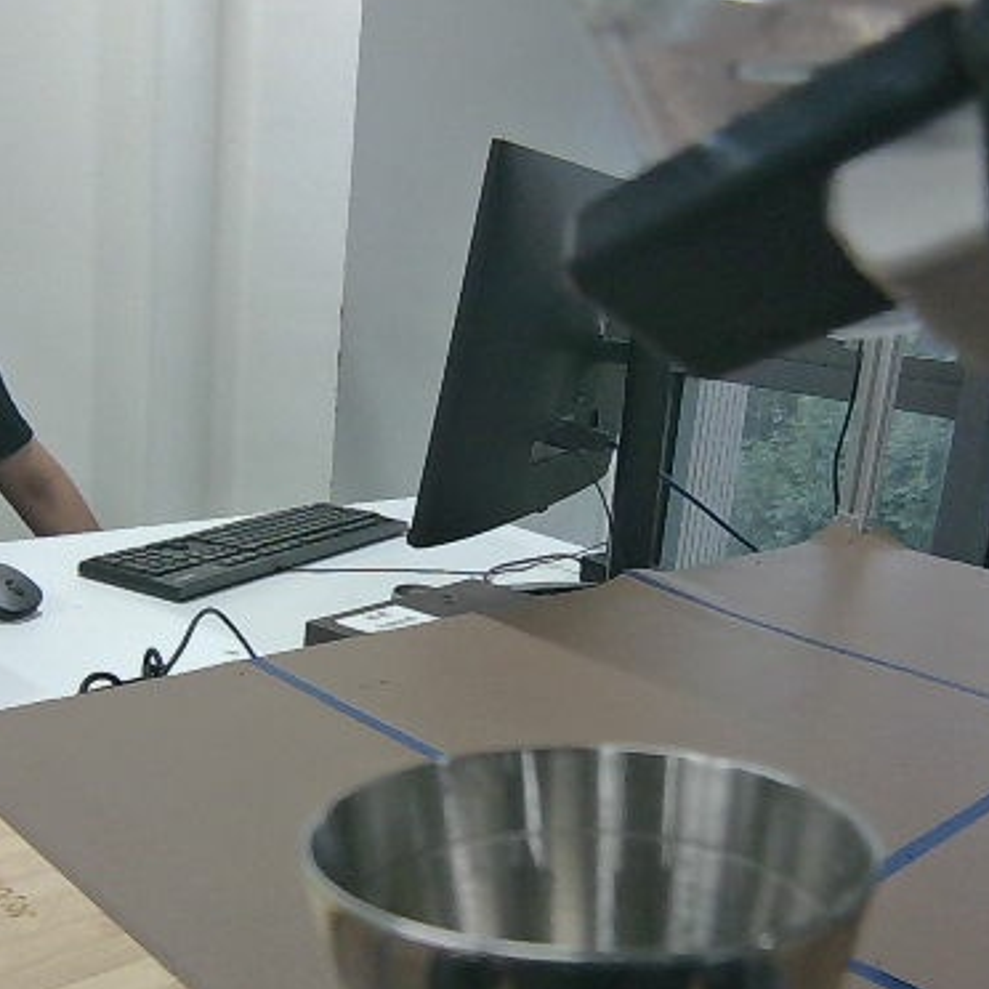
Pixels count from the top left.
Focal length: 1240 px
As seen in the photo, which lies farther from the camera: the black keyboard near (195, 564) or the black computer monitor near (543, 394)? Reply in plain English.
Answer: The black keyboard is deeper.
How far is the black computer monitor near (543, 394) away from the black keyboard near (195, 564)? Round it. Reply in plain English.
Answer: About 17 in apart.
